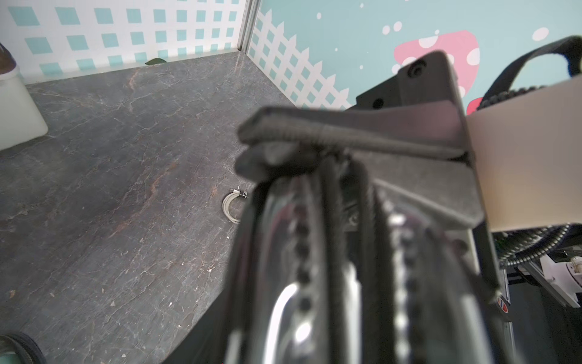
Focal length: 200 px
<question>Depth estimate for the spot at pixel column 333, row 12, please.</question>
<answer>Depth: 22.7 in.</answer>
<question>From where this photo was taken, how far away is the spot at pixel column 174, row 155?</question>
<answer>Somewhere near 17.9 in.</answer>
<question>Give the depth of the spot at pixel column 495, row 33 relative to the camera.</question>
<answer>Roughly 16.6 in.</answer>
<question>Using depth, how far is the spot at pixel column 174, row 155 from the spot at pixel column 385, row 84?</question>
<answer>18.4 in or so.</answer>
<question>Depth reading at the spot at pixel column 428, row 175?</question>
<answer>Depth: 2.6 in.</answer>
